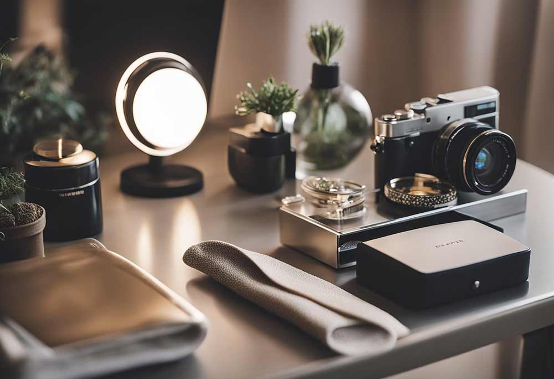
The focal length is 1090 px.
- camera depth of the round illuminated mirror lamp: 116.1cm
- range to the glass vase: 122.2cm
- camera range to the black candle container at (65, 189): 102.6cm
